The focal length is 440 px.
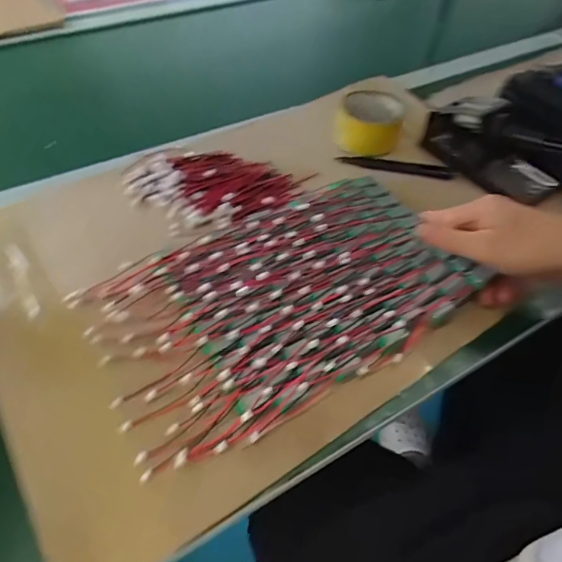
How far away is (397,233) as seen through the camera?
0.46 meters

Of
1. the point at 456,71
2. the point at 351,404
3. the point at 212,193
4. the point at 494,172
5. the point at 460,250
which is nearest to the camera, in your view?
the point at 351,404

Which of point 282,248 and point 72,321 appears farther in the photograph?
point 282,248

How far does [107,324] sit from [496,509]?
39.3cm

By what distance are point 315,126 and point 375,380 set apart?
1.127 feet

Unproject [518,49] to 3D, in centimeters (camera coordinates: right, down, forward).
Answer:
(41.7, -40.5, 76.8)

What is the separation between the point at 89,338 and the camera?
38.4 cm

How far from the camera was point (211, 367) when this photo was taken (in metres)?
0.36

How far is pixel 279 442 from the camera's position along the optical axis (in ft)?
1.12

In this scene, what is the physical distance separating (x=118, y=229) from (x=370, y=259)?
10.48 inches

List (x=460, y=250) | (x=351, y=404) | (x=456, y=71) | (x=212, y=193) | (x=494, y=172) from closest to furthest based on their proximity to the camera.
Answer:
(x=351, y=404) → (x=460, y=250) → (x=212, y=193) → (x=494, y=172) → (x=456, y=71)

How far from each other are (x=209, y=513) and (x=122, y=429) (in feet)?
0.31

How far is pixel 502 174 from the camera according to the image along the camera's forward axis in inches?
21.78

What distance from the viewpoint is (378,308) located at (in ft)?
1.32

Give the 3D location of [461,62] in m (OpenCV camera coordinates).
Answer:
(0.286, -0.346, 0.695)

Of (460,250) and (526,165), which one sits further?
(526,165)

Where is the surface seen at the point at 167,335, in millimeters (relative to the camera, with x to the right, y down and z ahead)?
(-97, 47, 378)

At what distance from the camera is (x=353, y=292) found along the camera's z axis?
1.349 feet

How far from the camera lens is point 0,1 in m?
0.92

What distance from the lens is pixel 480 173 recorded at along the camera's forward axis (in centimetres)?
54.9

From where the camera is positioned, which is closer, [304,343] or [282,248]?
[304,343]

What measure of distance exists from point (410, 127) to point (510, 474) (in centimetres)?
41.9

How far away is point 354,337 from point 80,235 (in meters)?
0.31
